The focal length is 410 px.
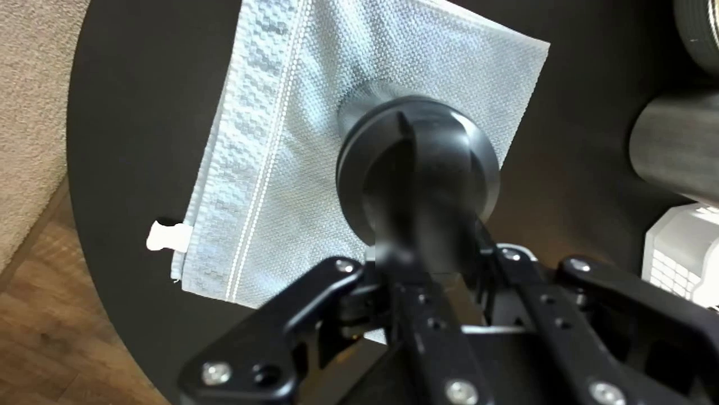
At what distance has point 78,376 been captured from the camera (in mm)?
1337

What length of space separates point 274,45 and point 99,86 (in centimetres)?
18.7

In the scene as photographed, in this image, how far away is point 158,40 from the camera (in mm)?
420

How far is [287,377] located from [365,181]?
0.115m

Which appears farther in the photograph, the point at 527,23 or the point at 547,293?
the point at 527,23

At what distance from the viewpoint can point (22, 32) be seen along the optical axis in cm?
103.6

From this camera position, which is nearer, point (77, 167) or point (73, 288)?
point (77, 167)

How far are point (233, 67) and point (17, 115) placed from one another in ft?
3.405

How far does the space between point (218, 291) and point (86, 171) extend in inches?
7.82

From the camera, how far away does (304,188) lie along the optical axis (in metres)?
0.477

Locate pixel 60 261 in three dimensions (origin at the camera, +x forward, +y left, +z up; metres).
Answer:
(1.228, 0.897, -0.172)

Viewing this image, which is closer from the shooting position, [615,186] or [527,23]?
[527,23]

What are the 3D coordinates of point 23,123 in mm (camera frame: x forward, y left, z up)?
(1109, 911, 215)

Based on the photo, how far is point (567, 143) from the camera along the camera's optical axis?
0.503 m

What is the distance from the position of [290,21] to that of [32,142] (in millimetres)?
1084

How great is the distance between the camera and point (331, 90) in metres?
0.449

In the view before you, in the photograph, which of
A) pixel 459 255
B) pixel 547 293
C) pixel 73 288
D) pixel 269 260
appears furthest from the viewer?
pixel 73 288

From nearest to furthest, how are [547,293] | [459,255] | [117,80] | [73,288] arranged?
[547,293], [459,255], [117,80], [73,288]

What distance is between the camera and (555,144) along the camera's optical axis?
0.502 m

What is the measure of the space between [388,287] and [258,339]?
0.134 feet

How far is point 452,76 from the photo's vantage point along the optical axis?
0.458 meters

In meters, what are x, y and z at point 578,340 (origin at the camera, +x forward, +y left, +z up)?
(0.084, -0.044, -0.028)

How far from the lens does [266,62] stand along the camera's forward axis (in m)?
0.434
